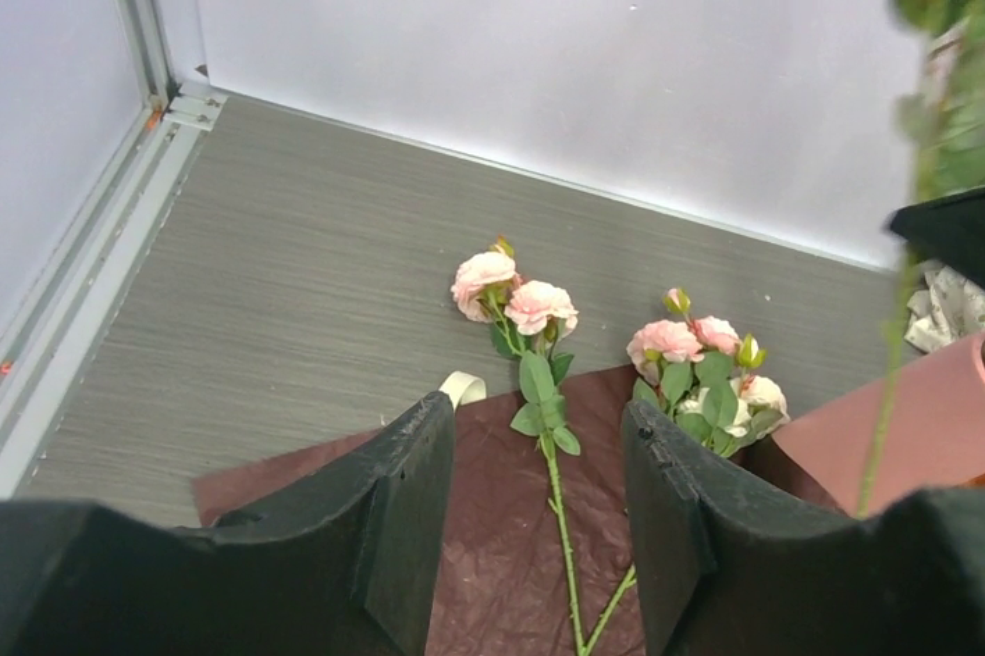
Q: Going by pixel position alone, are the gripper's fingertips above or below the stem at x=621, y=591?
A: Above
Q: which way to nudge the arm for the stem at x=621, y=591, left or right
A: right
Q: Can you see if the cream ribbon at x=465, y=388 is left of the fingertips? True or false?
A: True
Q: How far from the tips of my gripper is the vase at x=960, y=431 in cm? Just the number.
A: 42.3
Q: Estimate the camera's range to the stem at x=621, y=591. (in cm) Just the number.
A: 52.9
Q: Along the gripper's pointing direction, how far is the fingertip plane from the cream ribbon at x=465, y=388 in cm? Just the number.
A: 25.0
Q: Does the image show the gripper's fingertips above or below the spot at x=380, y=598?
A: Above
